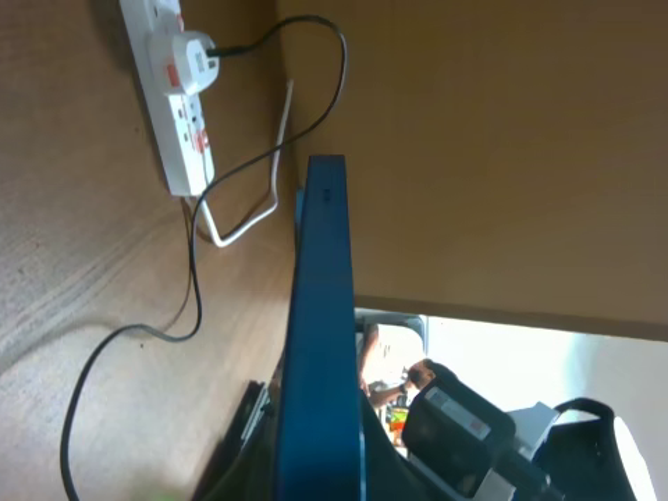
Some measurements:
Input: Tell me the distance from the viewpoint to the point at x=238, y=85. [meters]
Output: 0.599 meters
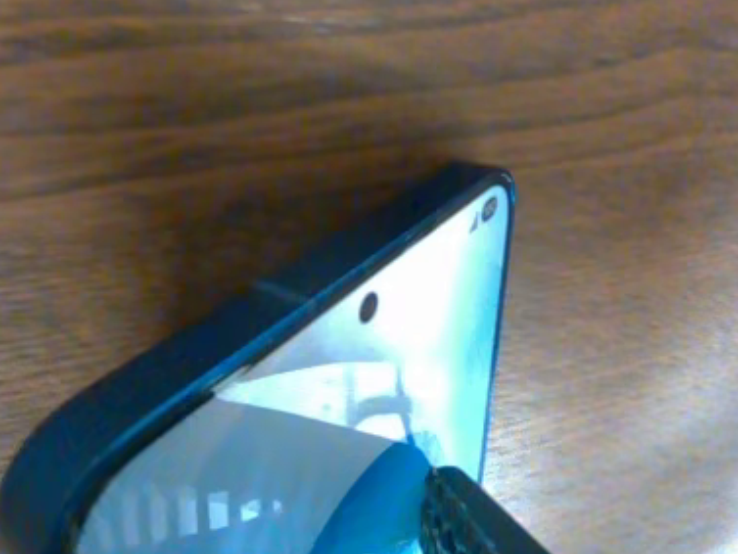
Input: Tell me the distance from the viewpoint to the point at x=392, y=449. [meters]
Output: 0.092 meters
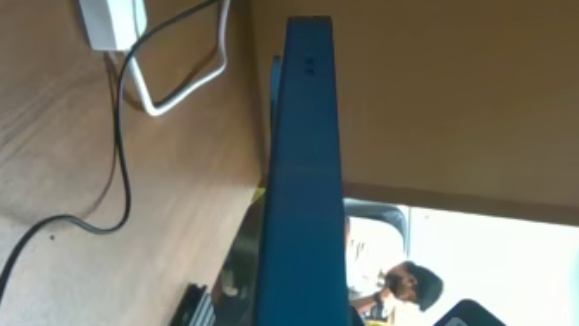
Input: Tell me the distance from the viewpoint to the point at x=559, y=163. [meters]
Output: 0.826 meters
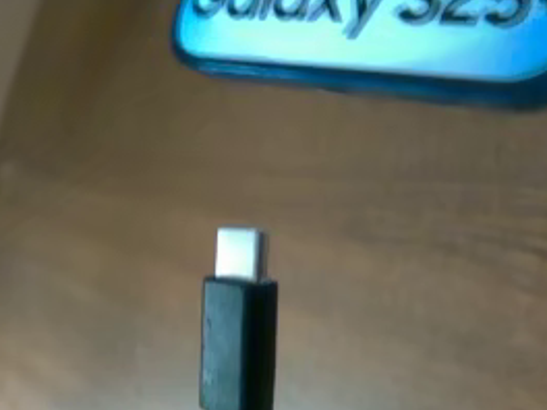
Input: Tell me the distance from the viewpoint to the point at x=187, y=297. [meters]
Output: 0.504 meters
